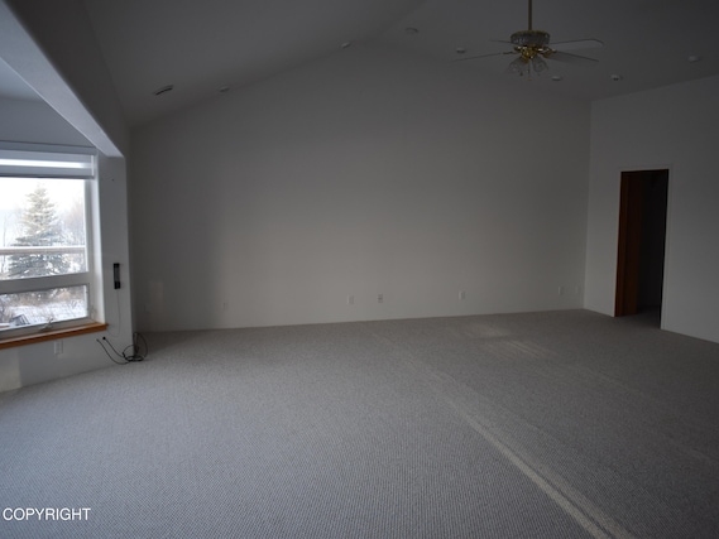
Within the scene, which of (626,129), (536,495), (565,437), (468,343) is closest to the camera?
(536,495)

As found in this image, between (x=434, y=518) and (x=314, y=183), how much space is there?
4.91 m

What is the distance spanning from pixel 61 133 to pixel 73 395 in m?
2.35

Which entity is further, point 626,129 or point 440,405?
point 626,129

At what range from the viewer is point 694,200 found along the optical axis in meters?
6.17

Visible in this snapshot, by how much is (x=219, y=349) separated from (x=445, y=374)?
8.24 ft

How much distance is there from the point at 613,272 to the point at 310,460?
5970mm

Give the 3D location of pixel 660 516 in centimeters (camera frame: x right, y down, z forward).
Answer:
(153, 126, 262)

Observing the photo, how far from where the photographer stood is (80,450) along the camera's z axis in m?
3.30

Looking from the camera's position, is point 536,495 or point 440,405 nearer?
point 536,495

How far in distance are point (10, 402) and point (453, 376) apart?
3.73m

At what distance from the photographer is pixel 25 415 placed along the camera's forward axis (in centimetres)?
383

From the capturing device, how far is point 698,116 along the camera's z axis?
605cm

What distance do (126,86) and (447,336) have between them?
14.2 ft

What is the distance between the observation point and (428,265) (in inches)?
288

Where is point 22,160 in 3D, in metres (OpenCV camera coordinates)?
(-2.97, -0.96, 4.49)

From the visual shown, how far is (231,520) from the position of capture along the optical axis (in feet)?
8.39

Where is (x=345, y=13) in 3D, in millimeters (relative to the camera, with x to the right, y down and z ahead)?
(-138, -2552, 5101)

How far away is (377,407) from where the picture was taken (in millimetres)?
4052

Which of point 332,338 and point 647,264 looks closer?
point 332,338

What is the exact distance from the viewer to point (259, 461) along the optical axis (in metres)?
3.16

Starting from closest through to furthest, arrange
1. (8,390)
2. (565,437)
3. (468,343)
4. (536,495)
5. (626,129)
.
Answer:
(536,495) < (565,437) < (8,390) < (468,343) < (626,129)

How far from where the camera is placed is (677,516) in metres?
2.62
